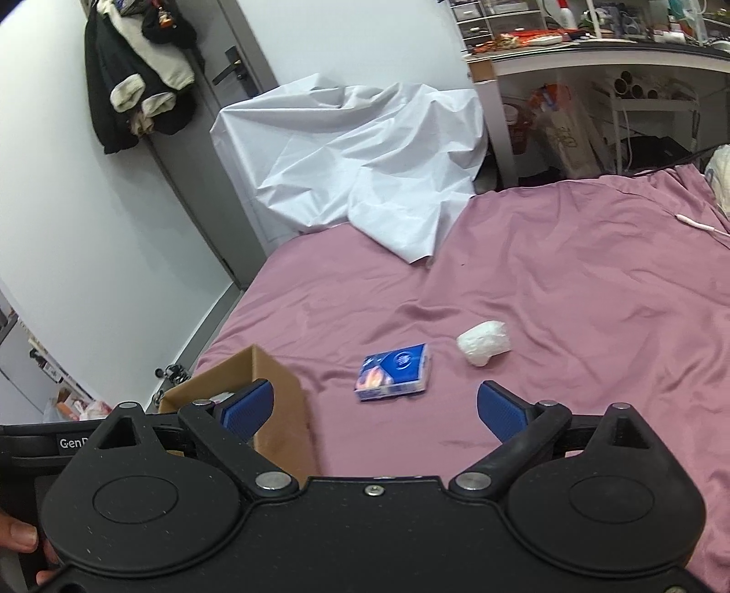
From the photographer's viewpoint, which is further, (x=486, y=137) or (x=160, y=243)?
(x=160, y=243)

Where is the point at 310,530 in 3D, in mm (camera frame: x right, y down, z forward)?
(-10, 37, 45)

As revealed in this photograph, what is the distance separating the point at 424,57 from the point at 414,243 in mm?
683

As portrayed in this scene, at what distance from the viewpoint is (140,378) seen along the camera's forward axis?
3.911ft

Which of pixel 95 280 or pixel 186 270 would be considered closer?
pixel 95 280

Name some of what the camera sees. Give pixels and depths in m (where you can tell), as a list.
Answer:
- tissue pack [394, 373]: 0.322 m
- box [278, 410]
- white wad [483, 349]: 0.288 m
- white cable [701, 225]

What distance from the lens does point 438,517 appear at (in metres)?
0.048

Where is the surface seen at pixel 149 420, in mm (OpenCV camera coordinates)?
(-62, 33, 76)

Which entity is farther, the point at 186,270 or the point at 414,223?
the point at 186,270

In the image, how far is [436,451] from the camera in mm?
265

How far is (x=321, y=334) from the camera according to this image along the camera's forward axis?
454 mm

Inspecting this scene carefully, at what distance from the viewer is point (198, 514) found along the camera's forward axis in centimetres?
4.3

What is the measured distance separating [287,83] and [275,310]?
0.847 metres

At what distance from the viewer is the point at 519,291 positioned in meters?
0.349

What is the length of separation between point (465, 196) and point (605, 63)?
14.15 inches

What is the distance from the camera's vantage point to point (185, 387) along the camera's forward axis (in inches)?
13.25

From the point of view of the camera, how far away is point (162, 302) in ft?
4.368

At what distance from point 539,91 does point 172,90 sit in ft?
3.863
